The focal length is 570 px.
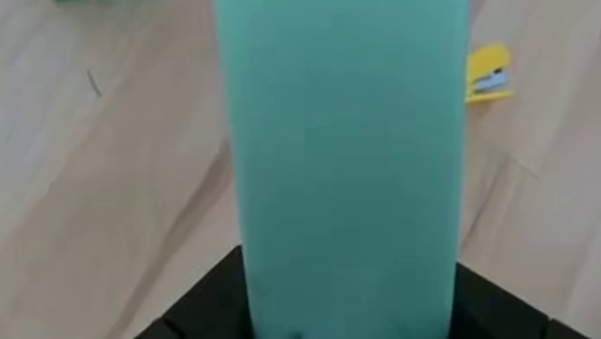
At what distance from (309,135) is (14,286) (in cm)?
17.5

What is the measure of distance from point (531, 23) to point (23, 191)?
0.813 feet

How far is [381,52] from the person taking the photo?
0.205 ft

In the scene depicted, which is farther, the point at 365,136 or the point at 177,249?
the point at 177,249

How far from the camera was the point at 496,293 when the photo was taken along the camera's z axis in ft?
0.276

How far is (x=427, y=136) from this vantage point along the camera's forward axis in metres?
0.067

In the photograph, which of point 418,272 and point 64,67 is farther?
point 64,67

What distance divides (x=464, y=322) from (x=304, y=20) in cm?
4.6

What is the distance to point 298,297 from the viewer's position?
0.239 feet

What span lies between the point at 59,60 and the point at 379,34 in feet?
0.589

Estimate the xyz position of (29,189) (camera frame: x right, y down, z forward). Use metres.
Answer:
(-0.098, 0.007, 0.203)

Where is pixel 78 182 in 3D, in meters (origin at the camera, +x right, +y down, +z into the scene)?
(-0.083, 0.005, 0.209)

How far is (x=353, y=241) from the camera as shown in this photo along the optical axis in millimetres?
70

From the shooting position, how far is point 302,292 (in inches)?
2.86

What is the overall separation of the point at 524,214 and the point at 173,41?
7.23 inches

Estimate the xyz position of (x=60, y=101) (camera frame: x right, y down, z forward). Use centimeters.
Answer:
(-8.9, -2.5, 20.9)

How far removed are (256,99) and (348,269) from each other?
0.080 feet

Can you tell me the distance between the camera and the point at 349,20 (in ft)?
0.200

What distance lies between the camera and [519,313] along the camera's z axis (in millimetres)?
77

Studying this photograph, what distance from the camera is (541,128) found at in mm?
289

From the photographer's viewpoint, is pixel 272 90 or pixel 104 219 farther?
pixel 104 219
